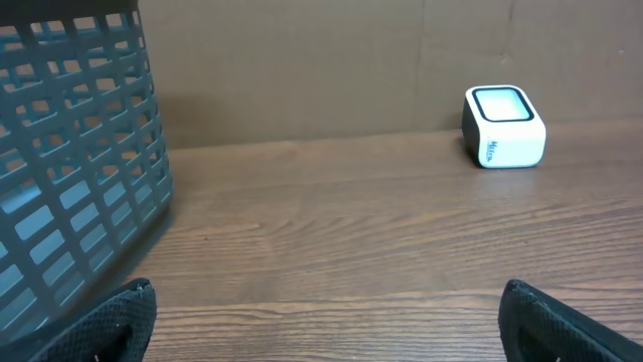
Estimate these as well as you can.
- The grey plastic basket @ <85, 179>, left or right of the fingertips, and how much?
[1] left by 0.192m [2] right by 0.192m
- [1] left by 0.192m
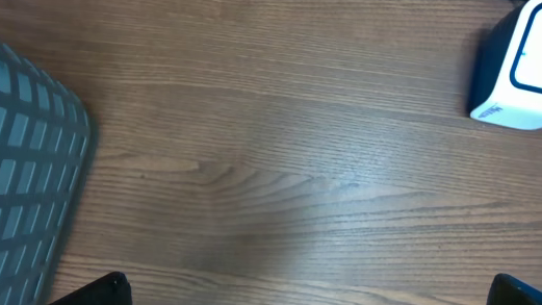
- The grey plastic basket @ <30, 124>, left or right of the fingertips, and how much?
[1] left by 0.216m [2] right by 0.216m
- [1] left by 0.216m
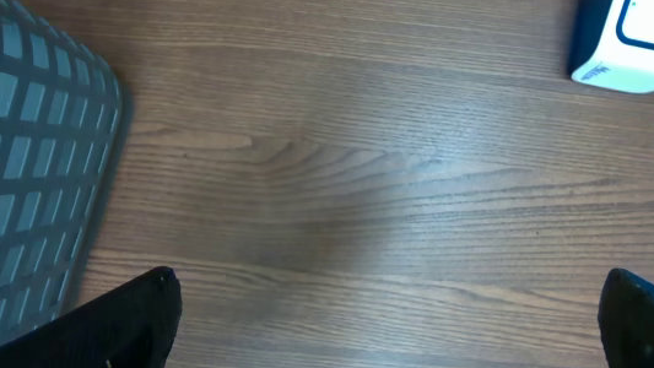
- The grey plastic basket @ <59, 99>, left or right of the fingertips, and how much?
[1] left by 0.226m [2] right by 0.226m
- [1] left by 0.226m
